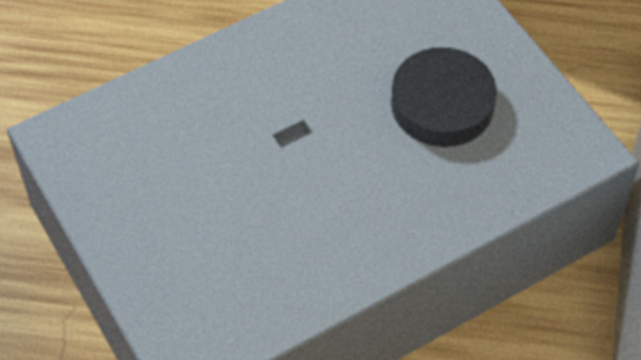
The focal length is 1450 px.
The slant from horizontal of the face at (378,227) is 0 deg.
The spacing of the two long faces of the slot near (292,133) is 4 millimeters.
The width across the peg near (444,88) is 23 millimeters.
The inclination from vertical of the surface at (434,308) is 0 deg.
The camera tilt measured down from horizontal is 58 deg.
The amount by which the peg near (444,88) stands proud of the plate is 6 millimeters.
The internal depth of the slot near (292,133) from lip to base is 5 millimeters.
